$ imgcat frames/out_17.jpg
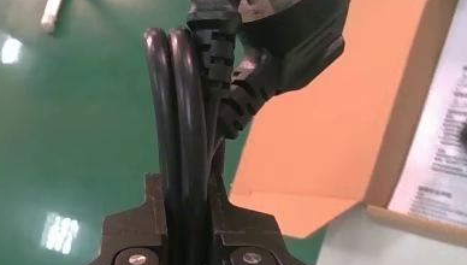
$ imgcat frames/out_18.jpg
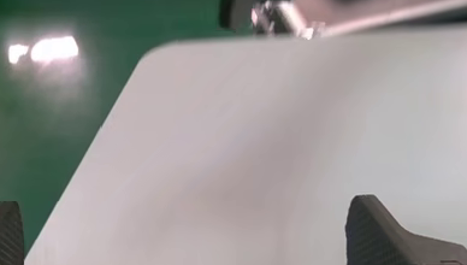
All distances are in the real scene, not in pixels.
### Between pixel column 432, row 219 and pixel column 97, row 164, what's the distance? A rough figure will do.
Just about 1 foot.

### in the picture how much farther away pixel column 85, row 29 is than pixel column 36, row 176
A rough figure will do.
Depth difference is 3 feet.

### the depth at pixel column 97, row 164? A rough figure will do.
2 feet or so.

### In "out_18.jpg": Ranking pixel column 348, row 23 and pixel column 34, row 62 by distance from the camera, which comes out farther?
Pixel column 34, row 62, it's more distant.

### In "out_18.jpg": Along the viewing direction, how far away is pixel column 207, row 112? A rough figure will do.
2 feet or so.

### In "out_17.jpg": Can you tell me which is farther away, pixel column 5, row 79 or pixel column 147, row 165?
Pixel column 5, row 79 is the more distant one.

